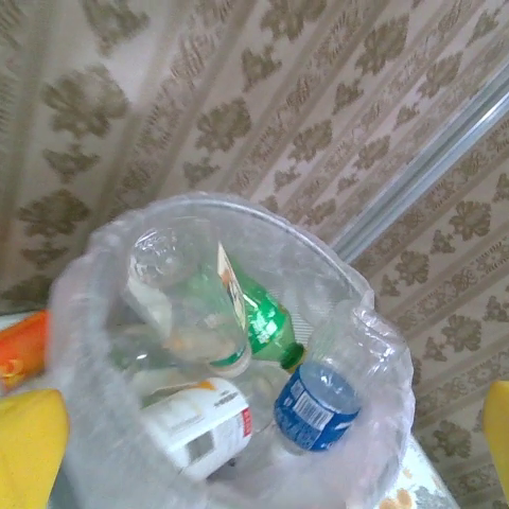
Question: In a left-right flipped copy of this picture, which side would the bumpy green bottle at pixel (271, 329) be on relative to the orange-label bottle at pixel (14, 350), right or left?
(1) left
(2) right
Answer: (1)

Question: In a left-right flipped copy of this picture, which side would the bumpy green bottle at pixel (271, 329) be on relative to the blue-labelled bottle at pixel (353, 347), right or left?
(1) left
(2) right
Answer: (2)

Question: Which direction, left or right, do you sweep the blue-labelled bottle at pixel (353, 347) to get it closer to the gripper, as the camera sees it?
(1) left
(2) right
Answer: (1)

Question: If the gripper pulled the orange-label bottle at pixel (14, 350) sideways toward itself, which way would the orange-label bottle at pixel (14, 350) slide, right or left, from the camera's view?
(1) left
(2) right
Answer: (2)

